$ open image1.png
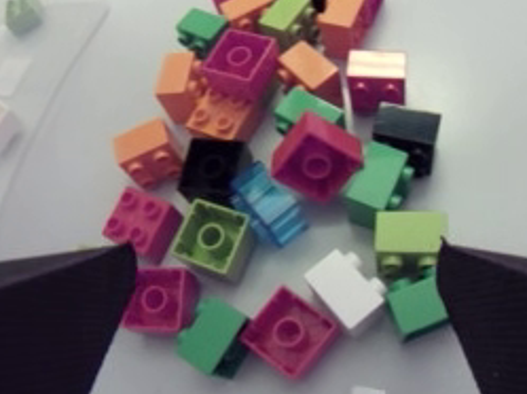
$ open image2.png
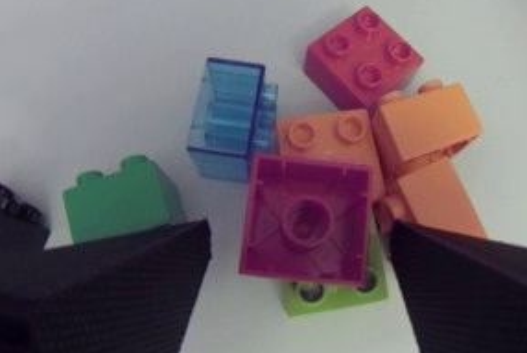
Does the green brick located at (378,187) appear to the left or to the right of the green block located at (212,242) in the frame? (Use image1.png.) Right
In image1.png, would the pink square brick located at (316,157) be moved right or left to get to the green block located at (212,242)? Left
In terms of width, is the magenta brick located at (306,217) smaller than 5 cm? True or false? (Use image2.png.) True
